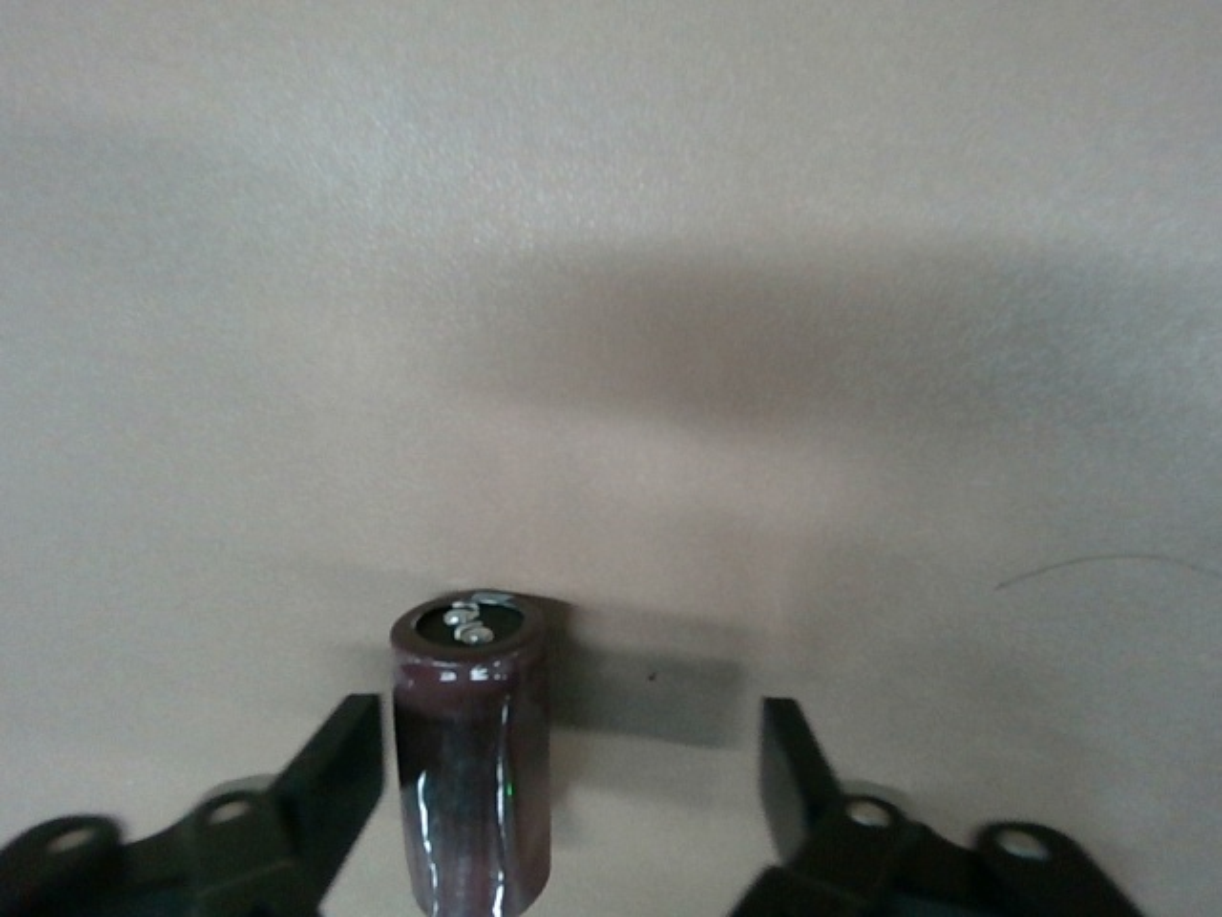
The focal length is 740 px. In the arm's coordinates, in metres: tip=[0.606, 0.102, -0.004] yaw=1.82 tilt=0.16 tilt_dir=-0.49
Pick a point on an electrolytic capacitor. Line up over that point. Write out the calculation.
Electrolytic capacitor: pixel (474, 767)
Spot straight below the gripper: (570, 746)
Gap right in the picture ≈ -0.013 m
Gap up in the picture ≈ 0.013 m (measured in the arm's xy plane; from this camera angle, the point appears below the landing spot)
Picture right, in the arm's axes = (cos(yaw), sin(yaw)) = (cos(1.82), sin(1.82)) = (-0.247, 0.969)
Picture up, in the arm's axes = (-sin(yaw), cos(yaw)) = (-0.969, -0.247)
Move = gap right × picture right + gap up × picture up = -0.013 × (-0.247, 0.969) + 0.013 × (-0.969, -0.247) = (-0.009, -0.016) m
Goal = tip + move = (0.606, 0.102) + (-0.009, -0.016) = (0.597, 0.086) m
Distance to move = √((-0.009)² + (-0.016)²) = 0.018 m
Lined up already (within 0.02 m)? 0.018 < 0.02, so yes
